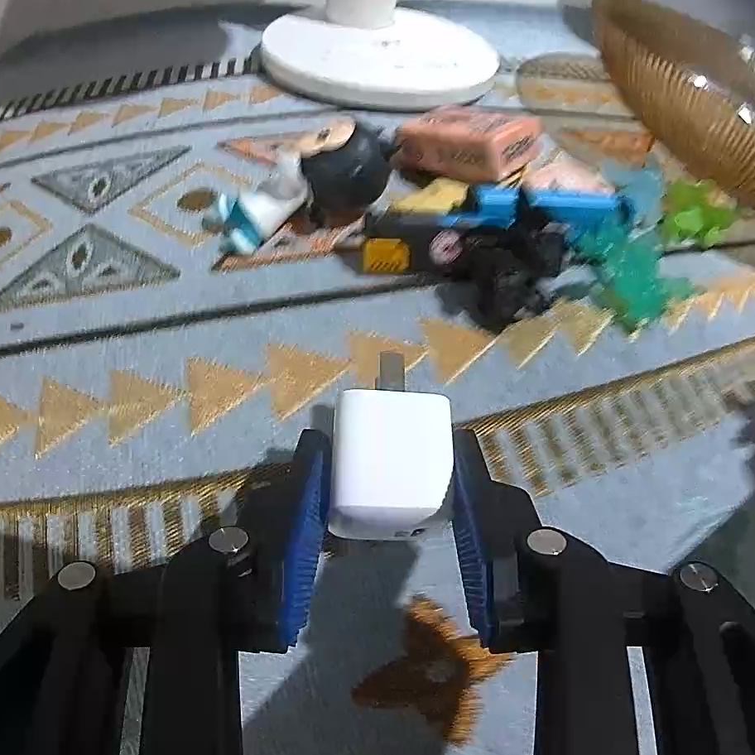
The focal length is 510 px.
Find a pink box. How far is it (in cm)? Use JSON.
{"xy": [461, 143], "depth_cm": 20.3}
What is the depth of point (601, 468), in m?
0.147
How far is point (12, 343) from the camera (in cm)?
14.7
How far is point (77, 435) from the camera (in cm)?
13.1
